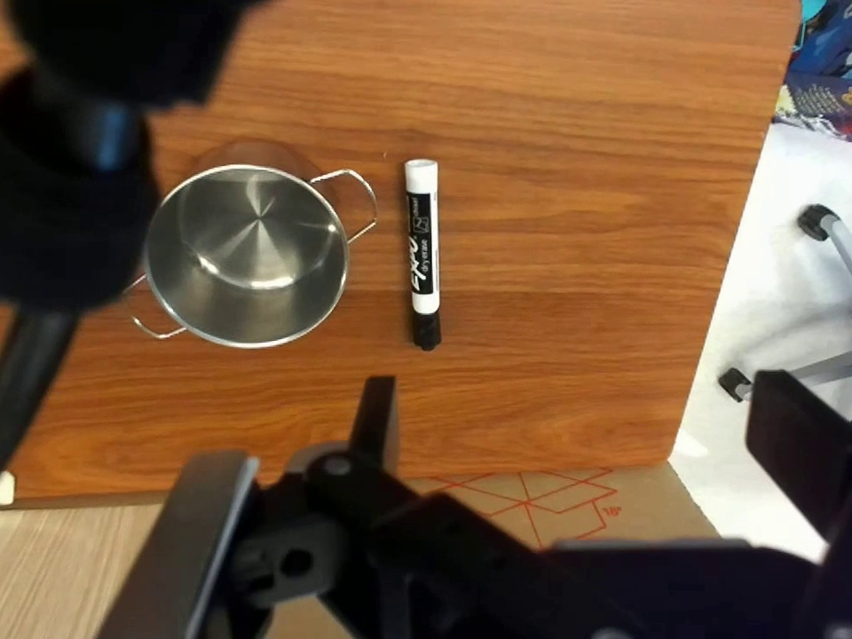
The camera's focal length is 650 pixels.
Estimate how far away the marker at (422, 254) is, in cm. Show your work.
Actual size ≈ 11.8 cm
Edges: (421, 159), (424, 349)
Apparent size = √((424 − 421)² + (349 − 159)²) = 190 px
Distance = focal length × actual size ÷ apparent size = 650 × 11.8 ÷ 190 = 40.4 cm
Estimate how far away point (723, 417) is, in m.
1.57
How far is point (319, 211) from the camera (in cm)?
37.2
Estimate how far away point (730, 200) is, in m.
0.42
